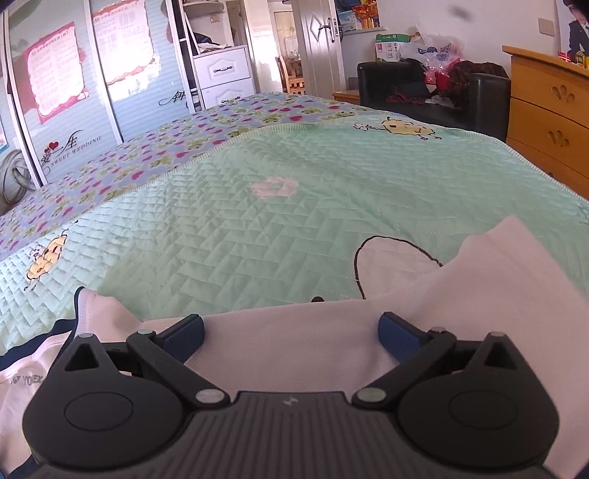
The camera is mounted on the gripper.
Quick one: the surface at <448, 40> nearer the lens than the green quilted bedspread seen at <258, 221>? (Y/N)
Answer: N.
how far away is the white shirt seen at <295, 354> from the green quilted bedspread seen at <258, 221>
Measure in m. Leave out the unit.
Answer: 0.132
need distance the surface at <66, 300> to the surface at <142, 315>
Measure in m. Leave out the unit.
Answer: 0.114
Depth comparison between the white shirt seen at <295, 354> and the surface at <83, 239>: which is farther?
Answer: surface at <83, 239>
